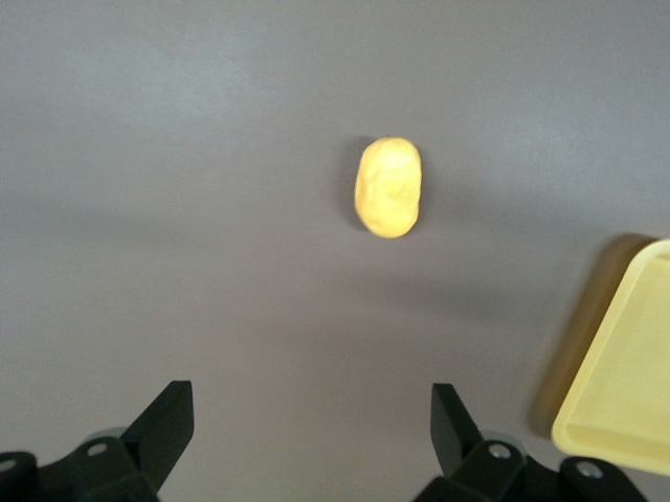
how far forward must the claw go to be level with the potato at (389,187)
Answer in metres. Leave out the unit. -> 0.198
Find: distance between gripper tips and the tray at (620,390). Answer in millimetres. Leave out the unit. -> 446
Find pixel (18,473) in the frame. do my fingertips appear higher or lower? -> higher
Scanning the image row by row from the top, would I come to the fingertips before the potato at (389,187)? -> no
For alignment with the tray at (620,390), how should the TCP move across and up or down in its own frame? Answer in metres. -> 0.327 to the right, 0.115 down
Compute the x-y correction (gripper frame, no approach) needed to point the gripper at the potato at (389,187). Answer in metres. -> 0.055 to the right, 0.104 up
